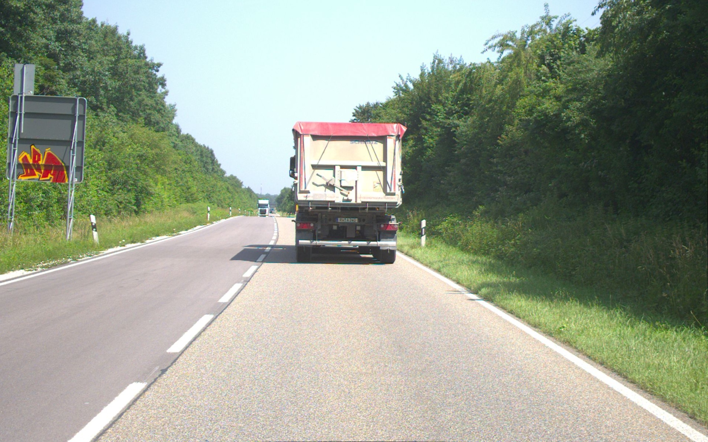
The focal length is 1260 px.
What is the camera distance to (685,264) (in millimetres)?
18719

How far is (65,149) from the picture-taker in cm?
3751

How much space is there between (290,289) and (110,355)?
9183 millimetres

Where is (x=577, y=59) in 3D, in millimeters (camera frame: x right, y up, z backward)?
(6973, 4839, -39041)

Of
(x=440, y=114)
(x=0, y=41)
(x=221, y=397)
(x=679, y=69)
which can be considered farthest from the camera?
(x=440, y=114)

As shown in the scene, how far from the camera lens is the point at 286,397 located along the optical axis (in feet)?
32.4

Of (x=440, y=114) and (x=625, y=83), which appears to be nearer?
(x=625, y=83)

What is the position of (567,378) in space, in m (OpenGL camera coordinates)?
(1.90, -1.41, -11.13)

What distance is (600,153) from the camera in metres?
34.0

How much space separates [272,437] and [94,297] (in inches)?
431

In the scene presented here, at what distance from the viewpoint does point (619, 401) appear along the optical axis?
9.81 meters

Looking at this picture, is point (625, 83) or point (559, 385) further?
point (625, 83)

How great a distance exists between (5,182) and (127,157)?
33.9 m

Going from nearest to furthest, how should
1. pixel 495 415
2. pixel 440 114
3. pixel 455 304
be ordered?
pixel 495 415 < pixel 455 304 < pixel 440 114

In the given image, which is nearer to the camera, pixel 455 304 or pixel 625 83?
pixel 455 304

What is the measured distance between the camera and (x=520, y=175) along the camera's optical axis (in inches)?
1807

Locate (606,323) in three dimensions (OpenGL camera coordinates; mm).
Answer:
(2968, -1234, -14708)

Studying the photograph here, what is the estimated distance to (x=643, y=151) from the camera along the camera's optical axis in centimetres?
3008

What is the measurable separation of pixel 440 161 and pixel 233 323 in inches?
2194

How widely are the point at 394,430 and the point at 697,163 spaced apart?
19.8 m

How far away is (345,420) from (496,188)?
42747 mm

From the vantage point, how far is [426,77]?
75654 millimetres

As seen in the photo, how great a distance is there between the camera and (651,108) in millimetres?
28317
